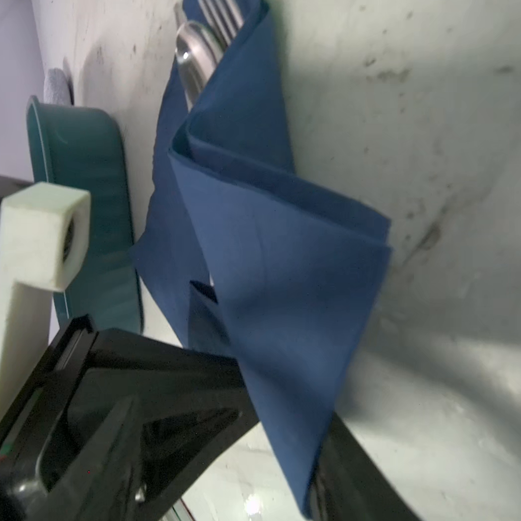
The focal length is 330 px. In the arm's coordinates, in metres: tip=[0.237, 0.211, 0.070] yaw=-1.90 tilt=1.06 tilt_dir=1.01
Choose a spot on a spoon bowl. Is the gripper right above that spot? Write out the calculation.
Spoon bowl: at (195, 49)
Where the gripper would land: (343, 348)
Gap right in the image ≈ -0.073 m
Gap up in the image ≈ 0.102 m
Image right, in the arm's axes = (cos(yaw), sin(yaw)) = (cos(-1.90), sin(-1.90)) = (-0.323, -0.946)
Image up, in the arm's axes = (-sin(yaw), cos(yaw)) = (0.946, -0.323)
Move = gap right * image right + gap up * image up = -0.073 * (-0.323, -0.946) + 0.102 * (0.946, -0.323) = (0.120, 0.036) m
New position = tip + move = (0.237, 0.211) + (0.120, 0.036) = (0.357, 0.247) m
Length of the move = sqrt(0.120^2 + 0.036^2) = 0.125 m
Lined up (within 0.02 m)? 0.125 >= 0.02, so no
